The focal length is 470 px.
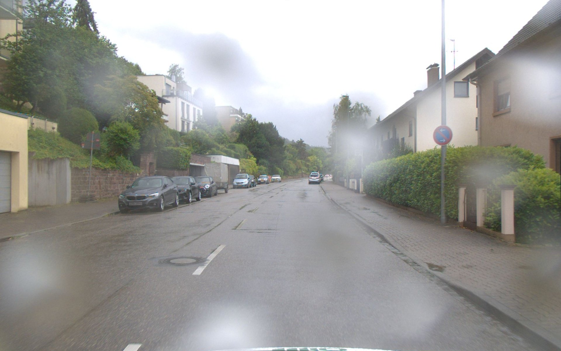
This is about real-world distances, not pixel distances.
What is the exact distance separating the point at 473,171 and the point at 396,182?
8.41 meters

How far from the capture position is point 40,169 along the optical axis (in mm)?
22803

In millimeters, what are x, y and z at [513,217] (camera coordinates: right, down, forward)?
(5103, 952, 10552)

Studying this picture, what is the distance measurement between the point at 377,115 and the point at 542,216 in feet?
197

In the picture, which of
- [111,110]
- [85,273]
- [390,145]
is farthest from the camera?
[390,145]

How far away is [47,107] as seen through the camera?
3005 centimetres

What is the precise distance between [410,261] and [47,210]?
61.6 feet

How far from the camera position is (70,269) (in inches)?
313

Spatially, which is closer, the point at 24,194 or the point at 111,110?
the point at 24,194

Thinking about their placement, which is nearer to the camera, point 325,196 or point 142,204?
point 142,204

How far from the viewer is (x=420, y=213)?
1656cm

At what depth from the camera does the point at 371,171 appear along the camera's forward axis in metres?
28.1

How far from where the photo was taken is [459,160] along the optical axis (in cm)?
1380

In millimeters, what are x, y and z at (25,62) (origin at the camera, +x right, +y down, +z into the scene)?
(-14282, -5755, 25959)

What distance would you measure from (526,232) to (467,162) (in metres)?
3.05

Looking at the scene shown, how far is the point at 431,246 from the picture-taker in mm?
9887

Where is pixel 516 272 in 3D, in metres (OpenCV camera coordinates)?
(3.55, 1.46, 7.24)

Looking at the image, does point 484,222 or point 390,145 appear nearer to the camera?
point 484,222

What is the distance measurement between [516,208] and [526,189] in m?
0.55

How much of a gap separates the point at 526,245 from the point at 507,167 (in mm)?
4385

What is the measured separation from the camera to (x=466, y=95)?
39.0 m

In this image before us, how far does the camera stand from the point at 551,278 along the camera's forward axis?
6.65m

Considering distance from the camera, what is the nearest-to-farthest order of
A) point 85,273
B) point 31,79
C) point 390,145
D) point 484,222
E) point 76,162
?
point 85,273 < point 484,222 < point 76,162 < point 31,79 < point 390,145
